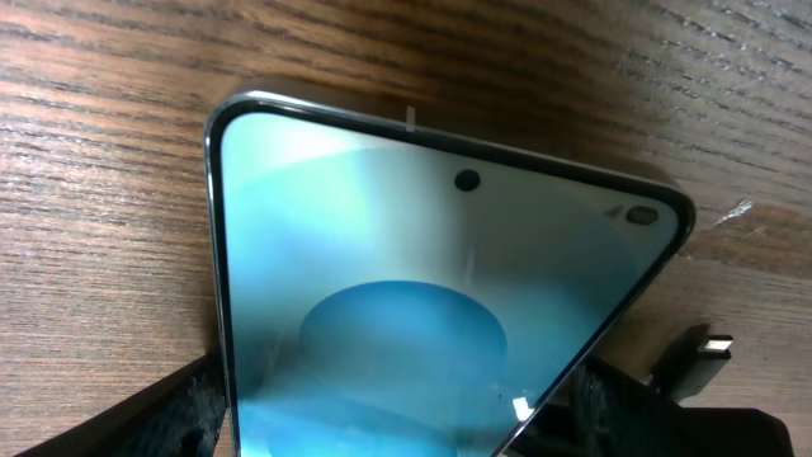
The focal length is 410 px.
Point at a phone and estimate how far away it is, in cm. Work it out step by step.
Location: (438, 255)
Edges: (217, 268), (660, 268)
Span in the image = 660 − 217 = 443 px
Physical span ≈ 8.3 cm
Distance from the camera = focal length × physical span / span in the image = 410 × 8.3 / 443 = 7.7 cm
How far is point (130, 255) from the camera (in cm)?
7.3
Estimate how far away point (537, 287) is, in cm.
8.0
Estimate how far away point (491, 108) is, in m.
0.065
